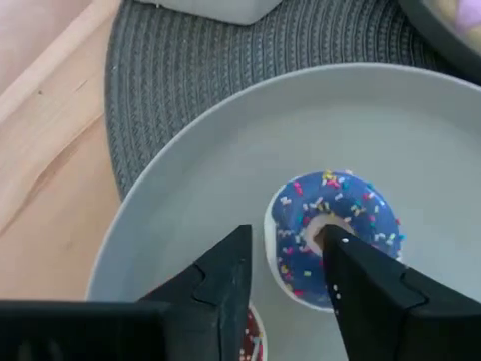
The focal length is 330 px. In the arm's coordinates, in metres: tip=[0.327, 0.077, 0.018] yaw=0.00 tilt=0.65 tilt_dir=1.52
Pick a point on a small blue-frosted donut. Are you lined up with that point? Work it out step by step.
Small blue-frosted donut: pixel (297, 213)
Going straight down, the gripper lands at: (279, 240)
Error right in the image ≈ 0.005 m
Error up in the image ≈ 0.008 m
Image right, in the arm's axes = (cos(yaw), sin(yaw)) = (cos(0.00), sin(0.00)) = (1.000, 0.000)
Image up, in the arm's axes = (-sin(yaw), cos(yaw)) = (0.000, 1.000)
Move = error right × image right + error up × image up = 0.005 × (1.000, 0.000) + 0.008 × (0.000, 1.000) = (0.005, 0.008) m
New position = tip + move = (0.327, 0.077) + (0.005, 0.008) = (0.332, 0.085) m
Length of the move = √(0.005² + 0.008²) = 0.009 m
Lined up (within 0.02 m)? 0.009 < 0.02, so yes
